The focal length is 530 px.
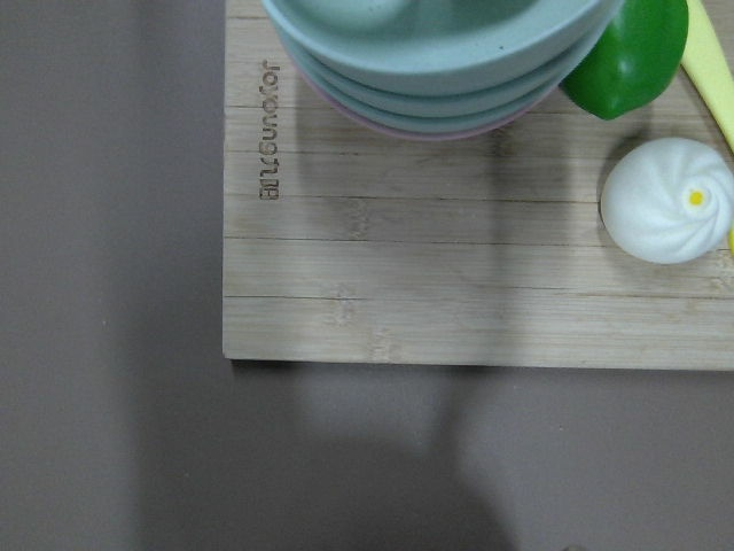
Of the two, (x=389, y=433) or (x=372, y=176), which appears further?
(x=389, y=433)

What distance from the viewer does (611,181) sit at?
0.851 feet

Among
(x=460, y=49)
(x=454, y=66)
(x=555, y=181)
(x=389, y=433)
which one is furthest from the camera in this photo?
(x=389, y=433)

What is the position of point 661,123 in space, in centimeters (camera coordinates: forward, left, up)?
(27.3, -15.1, 7.7)

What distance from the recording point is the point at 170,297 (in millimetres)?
296

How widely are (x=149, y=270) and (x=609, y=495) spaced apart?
0.29 metres

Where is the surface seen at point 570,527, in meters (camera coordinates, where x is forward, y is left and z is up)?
(0.298, -0.114, -0.143)

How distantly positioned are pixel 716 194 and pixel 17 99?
0.36 meters

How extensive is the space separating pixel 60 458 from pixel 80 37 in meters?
0.24

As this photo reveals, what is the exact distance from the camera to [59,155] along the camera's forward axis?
0.963 feet

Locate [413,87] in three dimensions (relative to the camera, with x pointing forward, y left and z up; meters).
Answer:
(0.167, -0.014, 0.059)

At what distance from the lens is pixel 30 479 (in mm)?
301

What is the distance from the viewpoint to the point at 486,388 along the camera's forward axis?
295mm

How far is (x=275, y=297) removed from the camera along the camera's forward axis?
28.0 centimetres

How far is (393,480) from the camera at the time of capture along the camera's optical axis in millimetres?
298

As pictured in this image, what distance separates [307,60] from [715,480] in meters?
0.31

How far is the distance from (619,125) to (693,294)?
0.315 feet

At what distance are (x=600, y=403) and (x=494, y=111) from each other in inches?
7.31

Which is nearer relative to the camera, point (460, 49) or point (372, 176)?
point (460, 49)

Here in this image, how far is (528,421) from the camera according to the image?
0.30m

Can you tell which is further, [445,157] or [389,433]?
[389,433]

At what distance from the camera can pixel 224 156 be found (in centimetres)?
27.8

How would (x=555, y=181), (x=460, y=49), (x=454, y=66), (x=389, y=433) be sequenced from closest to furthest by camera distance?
(x=454, y=66) < (x=460, y=49) < (x=555, y=181) < (x=389, y=433)
